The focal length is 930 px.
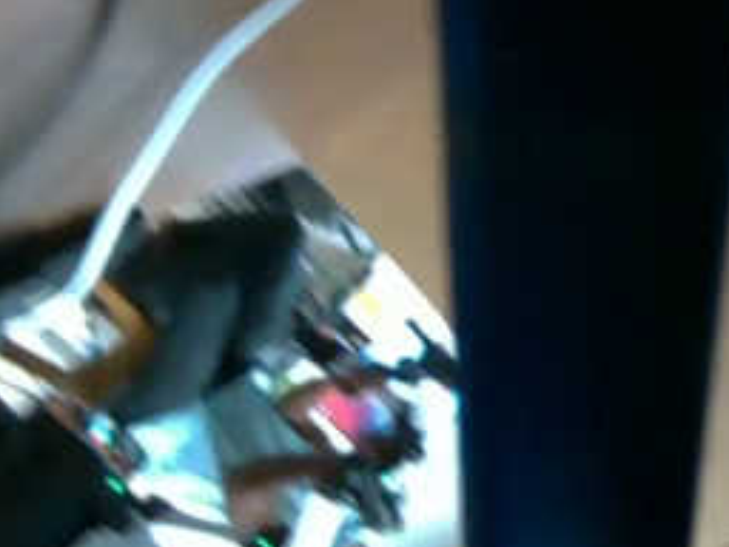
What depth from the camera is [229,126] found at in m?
0.720

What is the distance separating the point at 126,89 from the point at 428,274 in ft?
1.716

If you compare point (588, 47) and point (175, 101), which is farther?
point (175, 101)

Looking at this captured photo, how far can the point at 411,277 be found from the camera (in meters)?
1.020

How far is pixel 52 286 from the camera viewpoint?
62.6cm

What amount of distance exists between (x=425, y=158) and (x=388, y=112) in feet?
0.198

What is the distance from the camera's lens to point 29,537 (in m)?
0.503

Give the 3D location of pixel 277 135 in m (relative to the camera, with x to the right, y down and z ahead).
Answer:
(-0.070, -0.120, 0.849)

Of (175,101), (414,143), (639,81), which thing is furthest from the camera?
(414,143)

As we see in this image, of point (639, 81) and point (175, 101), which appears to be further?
point (175, 101)

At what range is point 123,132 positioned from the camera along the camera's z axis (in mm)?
587

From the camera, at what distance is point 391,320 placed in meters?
2.708

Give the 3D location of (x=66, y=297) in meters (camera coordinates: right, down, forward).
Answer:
(-0.183, 0.016, 0.643)

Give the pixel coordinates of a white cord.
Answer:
(223, 64)

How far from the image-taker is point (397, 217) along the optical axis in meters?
1.012

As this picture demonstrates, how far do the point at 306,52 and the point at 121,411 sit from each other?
51.69 inches

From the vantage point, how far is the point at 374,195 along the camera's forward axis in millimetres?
1018

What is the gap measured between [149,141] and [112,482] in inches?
8.60
